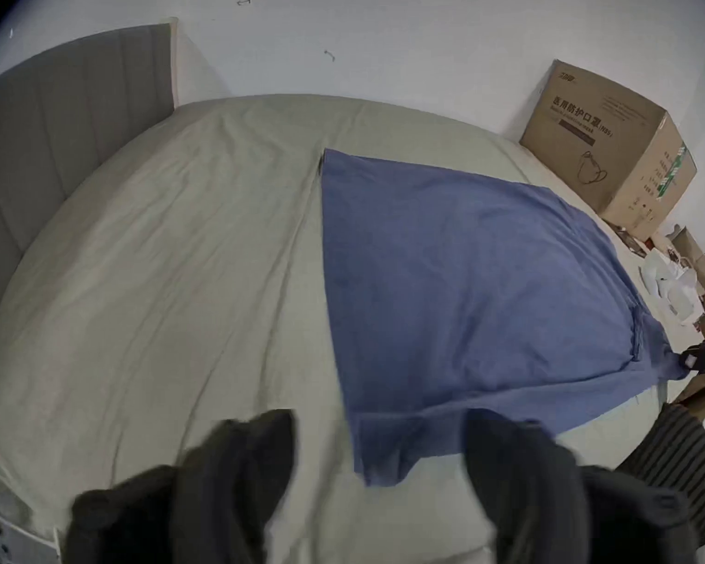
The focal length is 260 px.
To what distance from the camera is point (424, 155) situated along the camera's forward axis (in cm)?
50.2

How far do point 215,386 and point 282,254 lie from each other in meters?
0.14

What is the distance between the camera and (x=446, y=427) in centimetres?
16.1

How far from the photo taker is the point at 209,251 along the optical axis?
0.25m

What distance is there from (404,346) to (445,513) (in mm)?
135

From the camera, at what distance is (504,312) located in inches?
9.59

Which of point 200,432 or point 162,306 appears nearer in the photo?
point 200,432

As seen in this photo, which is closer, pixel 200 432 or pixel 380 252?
pixel 200 432

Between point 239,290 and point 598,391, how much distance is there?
39.0 centimetres

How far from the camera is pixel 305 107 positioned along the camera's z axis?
0.66 meters

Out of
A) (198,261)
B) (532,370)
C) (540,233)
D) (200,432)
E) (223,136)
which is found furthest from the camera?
(223,136)

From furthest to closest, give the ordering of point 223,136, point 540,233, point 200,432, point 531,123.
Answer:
point 531,123 → point 223,136 → point 540,233 → point 200,432

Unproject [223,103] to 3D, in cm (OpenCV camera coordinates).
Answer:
(-44.3, -60.2, 69.3)

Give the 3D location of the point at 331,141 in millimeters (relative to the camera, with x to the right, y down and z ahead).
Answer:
(-46, -279, 478)

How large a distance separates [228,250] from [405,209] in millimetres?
224

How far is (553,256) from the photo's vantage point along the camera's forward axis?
1.116 ft

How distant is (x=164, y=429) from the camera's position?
139 mm

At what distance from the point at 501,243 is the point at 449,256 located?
0.352ft

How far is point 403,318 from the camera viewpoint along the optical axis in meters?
0.23

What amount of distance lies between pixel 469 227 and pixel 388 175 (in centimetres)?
15.2

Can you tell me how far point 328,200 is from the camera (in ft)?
1.07

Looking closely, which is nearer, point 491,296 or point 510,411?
point 510,411

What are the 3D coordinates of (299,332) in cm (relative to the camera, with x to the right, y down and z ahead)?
(-4.3, 4.0, 20.6)
